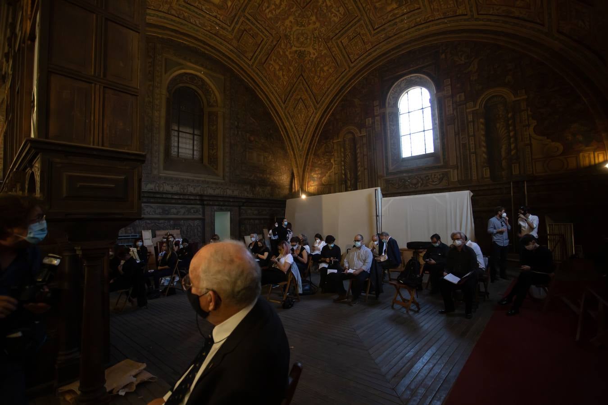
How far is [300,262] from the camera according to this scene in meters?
6.84

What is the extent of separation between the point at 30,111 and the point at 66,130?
1.73 meters

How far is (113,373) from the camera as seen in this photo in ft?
9.77

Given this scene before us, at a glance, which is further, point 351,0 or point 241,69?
point 241,69

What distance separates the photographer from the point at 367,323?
449 cm

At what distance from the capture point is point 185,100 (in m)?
11.1

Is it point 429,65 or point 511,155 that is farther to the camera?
point 429,65

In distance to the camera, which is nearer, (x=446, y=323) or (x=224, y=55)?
(x=446, y=323)

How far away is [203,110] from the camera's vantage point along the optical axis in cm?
1165

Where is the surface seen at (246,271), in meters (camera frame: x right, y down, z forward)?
(-0.25, 0.29, 1.19)

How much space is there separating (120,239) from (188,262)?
317cm

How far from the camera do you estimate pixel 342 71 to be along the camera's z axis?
12484mm

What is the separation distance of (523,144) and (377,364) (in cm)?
905

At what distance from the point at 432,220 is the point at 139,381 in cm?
885

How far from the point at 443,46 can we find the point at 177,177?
35.9 ft

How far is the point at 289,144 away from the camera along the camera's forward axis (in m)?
13.9

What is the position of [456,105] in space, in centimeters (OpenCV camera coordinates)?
(545, -344, 988)

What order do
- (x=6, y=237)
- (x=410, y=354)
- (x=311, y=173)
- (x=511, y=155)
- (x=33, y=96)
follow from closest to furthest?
(x=6, y=237)
(x=33, y=96)
(x=410, y=354)
(x=511, y=155)
(x=311, y=173)

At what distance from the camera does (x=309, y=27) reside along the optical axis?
11562 millimetres

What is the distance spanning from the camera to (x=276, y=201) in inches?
525

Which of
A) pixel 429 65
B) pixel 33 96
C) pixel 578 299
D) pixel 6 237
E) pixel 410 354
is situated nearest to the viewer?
pixel 6 237

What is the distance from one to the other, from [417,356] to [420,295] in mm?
3079

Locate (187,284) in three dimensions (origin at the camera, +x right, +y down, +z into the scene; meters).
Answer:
(-0.55, 0.39, 1.32)
